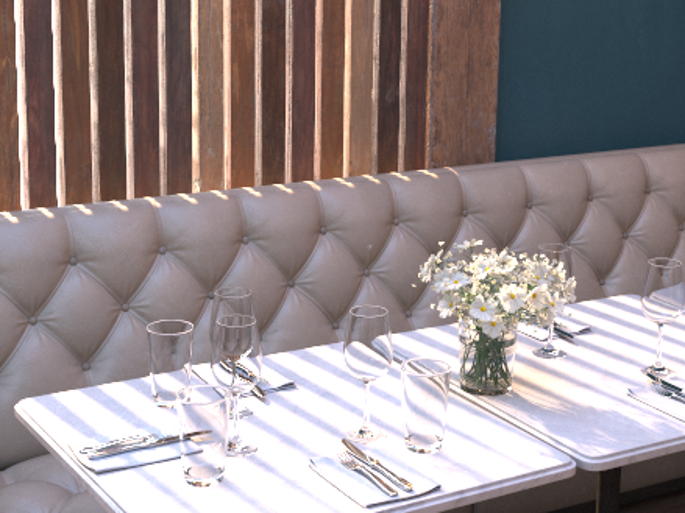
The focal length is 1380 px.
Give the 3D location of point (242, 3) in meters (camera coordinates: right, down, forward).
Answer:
(-0.28, -0.70, 3.79)

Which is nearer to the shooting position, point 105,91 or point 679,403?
point 679,403

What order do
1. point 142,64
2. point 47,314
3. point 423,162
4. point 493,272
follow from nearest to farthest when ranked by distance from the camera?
point 493,272 < point 47,314 < point 142,64 < point 423,162

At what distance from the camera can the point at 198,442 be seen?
2.35 metres

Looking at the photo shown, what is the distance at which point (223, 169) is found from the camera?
388 centimetres

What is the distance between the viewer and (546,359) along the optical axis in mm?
3035

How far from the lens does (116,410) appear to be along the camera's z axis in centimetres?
272

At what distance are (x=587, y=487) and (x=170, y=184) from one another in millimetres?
1403

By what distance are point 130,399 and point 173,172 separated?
116cm

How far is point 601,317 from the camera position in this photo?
334 centimetres

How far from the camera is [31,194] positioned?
3.63 meters

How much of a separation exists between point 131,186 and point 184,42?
417mm

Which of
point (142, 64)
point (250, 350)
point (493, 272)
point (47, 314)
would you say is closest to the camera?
point (250, 350)

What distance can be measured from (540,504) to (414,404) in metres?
1.31

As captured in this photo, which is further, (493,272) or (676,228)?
(676,228)

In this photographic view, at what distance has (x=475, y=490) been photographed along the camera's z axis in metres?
2.39

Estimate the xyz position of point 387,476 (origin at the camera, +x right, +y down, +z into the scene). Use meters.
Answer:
(0.08, 0.38, 2.40)

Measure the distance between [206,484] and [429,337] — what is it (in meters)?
0.93

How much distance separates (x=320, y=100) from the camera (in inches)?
157

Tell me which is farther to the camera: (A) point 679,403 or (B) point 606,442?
(A) point 679,403

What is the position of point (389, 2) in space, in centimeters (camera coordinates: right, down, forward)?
(14, -75, 402)

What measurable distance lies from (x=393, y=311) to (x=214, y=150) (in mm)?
677

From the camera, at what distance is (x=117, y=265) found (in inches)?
139
